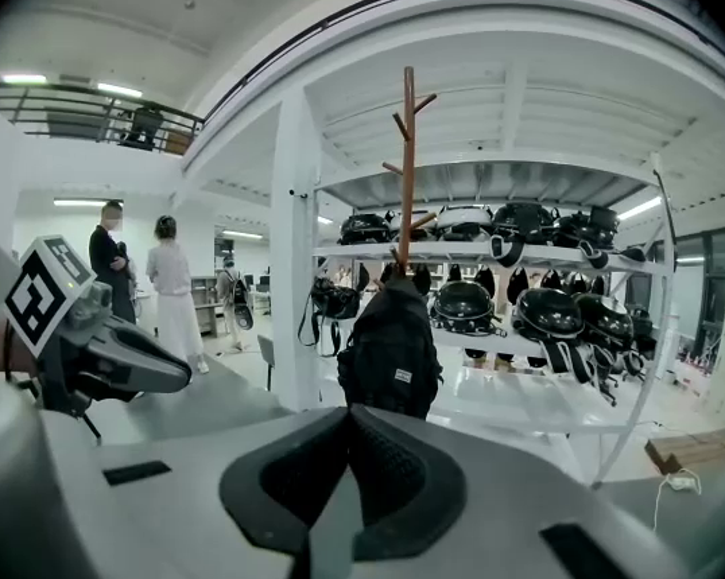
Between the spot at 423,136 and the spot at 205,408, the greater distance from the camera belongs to the spot at 423,136.
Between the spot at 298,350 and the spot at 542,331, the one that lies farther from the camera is the spot at 298,350.
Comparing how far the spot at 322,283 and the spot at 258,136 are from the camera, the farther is the spot at 258,136.
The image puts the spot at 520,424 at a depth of 73.5 centimeters.
